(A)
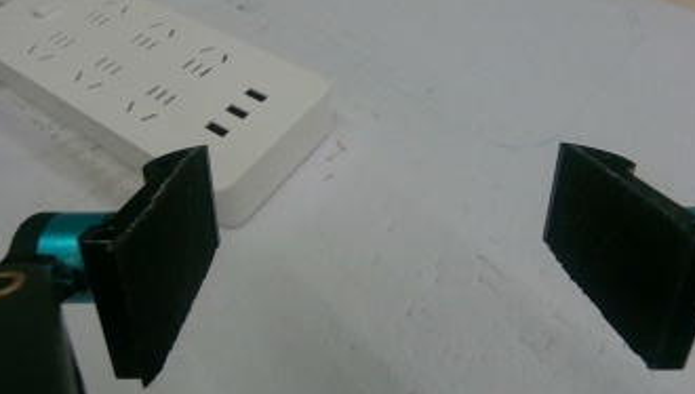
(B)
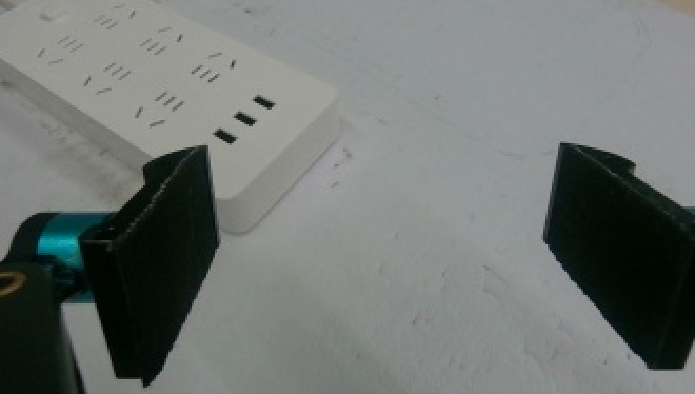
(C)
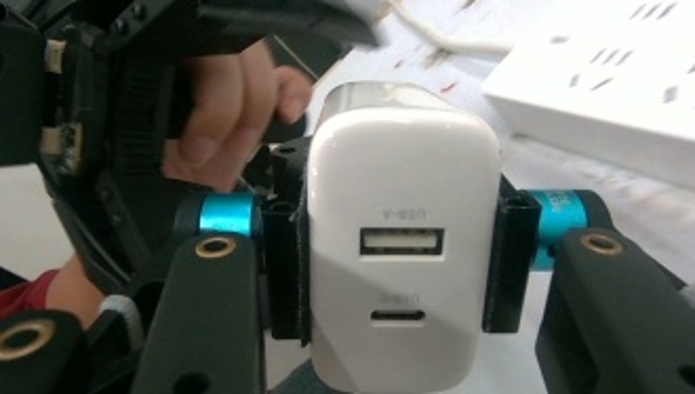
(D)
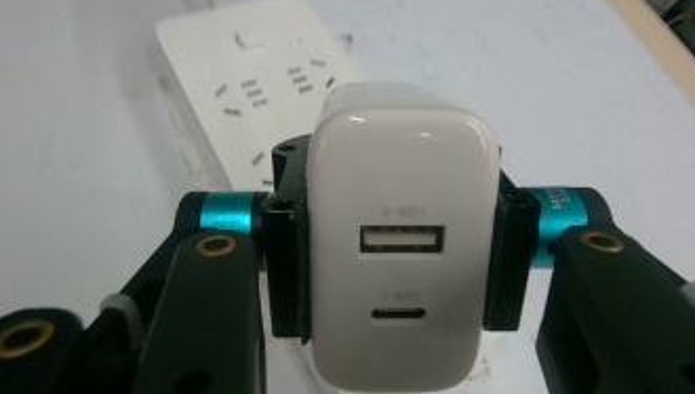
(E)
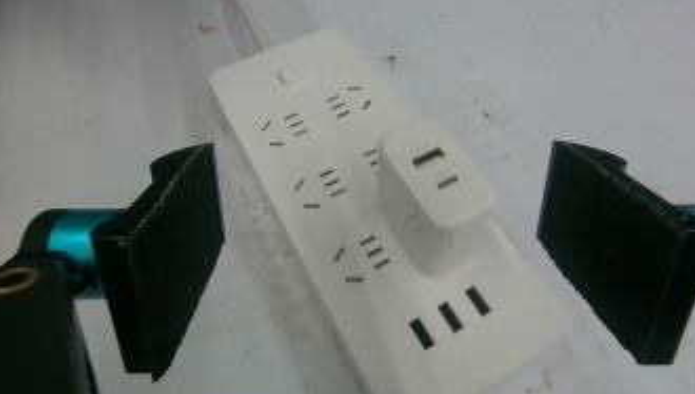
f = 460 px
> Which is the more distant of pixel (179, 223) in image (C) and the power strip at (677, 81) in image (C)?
The power strip at (677, 81) in image (C)
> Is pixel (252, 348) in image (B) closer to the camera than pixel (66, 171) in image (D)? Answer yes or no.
Yes
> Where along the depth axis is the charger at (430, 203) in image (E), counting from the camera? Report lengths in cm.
16.3 cm
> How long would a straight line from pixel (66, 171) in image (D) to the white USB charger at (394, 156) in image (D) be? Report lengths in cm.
19.9 cm
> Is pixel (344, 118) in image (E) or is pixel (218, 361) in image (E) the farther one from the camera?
Pixel (344, 118) in image (E)
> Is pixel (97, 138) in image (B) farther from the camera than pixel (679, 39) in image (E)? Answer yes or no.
No
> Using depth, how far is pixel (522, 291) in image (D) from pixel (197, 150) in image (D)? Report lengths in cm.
19.1 cm
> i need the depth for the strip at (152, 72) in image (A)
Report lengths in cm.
24.2 cm
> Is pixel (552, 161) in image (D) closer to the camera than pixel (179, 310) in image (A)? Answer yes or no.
No
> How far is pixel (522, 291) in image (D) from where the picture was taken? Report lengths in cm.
9.1 cm
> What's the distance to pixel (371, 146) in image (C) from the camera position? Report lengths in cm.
8.0 cm
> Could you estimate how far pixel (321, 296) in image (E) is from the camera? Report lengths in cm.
19.8 cm
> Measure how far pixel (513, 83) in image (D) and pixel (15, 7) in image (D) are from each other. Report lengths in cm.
30.9 cm
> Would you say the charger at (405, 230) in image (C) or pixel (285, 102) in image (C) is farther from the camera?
Pixel (285, 102) in image (C)
